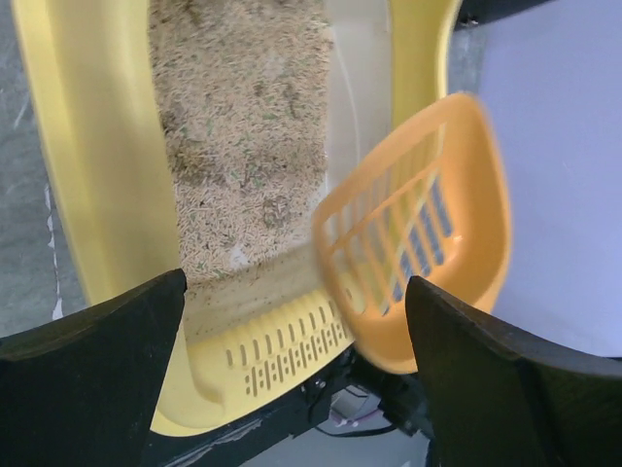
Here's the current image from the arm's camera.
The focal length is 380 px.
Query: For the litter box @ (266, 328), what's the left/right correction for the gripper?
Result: Close to 3.0 centimeters to the left.
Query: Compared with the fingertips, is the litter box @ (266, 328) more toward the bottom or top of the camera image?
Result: The litter box @ (266, 328) is nearer the bottom of the camera image than the fingertips.
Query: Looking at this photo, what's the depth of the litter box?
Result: The camera is 31.2 centimeters from the litter box.
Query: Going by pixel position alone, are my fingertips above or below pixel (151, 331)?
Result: In the shot, the fingertips are above pixel (151, 331).
